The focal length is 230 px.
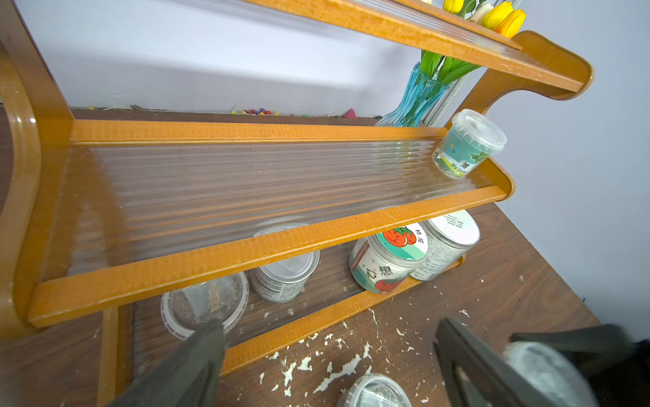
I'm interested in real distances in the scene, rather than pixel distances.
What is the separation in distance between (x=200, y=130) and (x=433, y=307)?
39.7cm

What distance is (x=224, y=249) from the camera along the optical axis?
15.7 centimetres

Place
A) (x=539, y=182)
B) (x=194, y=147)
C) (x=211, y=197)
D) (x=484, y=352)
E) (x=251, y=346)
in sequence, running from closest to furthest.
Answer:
(x=484, y=352)
(x=211, y=197)
(x=194, y=147)
(x=251, y=346)
(x=539, y=182)

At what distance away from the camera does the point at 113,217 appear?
0.150m

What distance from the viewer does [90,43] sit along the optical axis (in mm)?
347

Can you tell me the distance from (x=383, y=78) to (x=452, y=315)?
56.4cm

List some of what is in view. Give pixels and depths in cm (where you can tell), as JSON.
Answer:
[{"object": "low clear tub", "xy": [204, 306]}, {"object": "short tin", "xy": [286, 278], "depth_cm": 24.4}]

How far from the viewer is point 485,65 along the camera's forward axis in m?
0.164

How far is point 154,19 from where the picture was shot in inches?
14.17

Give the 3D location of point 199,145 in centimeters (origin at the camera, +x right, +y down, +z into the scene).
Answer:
(-11.7, -4.7, 20.8)

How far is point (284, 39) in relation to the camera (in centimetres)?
46.5

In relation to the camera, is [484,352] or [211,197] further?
[211,197]

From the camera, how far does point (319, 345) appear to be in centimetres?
28.5

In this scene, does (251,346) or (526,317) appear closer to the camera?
(251,346)

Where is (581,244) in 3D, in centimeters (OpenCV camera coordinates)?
(59.6, 9.6, 53.5)

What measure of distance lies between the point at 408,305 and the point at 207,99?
1.734 feet

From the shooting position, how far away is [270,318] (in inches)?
11.16

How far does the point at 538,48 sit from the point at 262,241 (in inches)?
15.58
